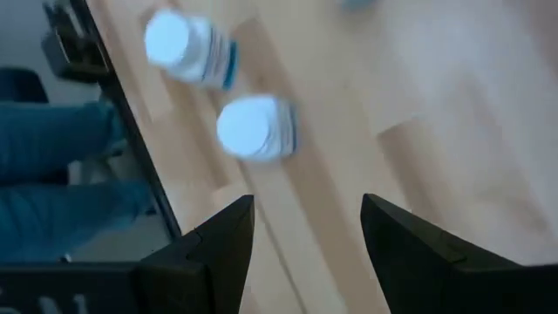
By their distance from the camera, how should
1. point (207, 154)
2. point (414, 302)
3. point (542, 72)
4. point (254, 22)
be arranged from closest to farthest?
point (414, 302)
point (542, 72)
point (254, 22)
point (207, 154)

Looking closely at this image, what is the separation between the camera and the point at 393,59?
0.241 metres

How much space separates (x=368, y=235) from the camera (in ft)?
0.323

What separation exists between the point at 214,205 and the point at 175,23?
0.587 feet

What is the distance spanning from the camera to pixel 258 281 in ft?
0.972

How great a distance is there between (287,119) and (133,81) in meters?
0.203

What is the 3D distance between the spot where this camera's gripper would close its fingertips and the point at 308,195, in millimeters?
165

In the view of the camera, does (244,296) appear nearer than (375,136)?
No

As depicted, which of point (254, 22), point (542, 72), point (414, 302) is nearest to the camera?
point (414, 302)

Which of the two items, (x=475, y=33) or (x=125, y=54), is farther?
(x=125, y=54)

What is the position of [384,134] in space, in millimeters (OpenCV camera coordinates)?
(89, -22, 248)

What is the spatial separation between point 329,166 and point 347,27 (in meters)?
0.125

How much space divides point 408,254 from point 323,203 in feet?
0.644

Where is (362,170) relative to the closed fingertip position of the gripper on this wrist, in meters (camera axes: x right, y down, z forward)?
(0.061, -0.009, 0.147)

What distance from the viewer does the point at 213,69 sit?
0.242m

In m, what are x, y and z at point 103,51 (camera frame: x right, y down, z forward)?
(-0.207, -0.125, 0.321)

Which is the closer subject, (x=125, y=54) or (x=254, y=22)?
(x=254, y=22)

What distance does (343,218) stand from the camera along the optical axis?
26.5 cm

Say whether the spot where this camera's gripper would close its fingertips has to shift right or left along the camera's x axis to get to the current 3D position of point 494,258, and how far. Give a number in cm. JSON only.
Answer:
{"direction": "right", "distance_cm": 3.6}

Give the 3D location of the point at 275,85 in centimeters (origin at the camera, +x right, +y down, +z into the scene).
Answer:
(-0.8, -7.2, 27.4)

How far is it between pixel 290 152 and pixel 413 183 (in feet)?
0.363

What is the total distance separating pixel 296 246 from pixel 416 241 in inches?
8.74

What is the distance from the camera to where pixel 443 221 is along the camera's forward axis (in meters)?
0.240

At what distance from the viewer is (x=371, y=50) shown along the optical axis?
0.246 meters

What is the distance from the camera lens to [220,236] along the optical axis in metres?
0.070

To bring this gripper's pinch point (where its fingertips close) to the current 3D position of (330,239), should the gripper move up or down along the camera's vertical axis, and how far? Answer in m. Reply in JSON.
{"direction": "down", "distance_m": 0.058}

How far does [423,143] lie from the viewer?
0.787 feet
